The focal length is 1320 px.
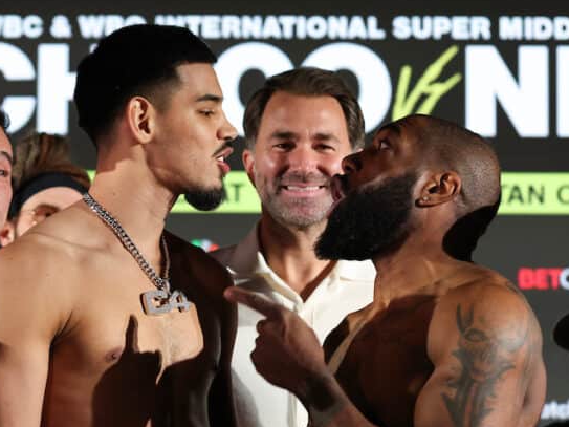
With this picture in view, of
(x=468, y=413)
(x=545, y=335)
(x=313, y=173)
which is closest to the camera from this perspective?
(x=468, y=413)

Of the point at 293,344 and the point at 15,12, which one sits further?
the point at 15,12

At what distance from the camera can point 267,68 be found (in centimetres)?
457

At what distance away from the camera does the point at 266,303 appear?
7.26ft

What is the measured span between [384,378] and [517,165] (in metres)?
2.42

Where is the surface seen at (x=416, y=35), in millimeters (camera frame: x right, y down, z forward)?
(457, -616, 4586)

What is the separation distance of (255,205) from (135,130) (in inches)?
76.9

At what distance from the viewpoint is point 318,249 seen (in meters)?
2.51

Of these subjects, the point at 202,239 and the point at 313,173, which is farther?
the point at 202,239

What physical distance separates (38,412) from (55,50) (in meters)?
2.56

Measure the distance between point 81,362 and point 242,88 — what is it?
7.86ft

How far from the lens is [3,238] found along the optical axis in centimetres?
385

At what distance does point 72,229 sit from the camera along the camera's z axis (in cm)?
242

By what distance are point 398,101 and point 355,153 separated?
2042 millimetres

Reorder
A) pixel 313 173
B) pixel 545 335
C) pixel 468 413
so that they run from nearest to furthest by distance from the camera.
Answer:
pixel 468 413, pixel 313 173, pixel 545 335

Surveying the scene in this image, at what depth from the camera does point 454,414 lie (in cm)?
210

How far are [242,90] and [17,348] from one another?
2484 mm

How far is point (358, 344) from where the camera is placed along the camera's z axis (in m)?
2.37

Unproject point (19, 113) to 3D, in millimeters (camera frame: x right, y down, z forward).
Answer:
(-907, -340, 4540)

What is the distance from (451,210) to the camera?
243cm

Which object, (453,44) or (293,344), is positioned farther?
(453,44)

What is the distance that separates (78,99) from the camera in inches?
105

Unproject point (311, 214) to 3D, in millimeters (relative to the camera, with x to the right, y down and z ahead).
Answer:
(68, 3, 3318)
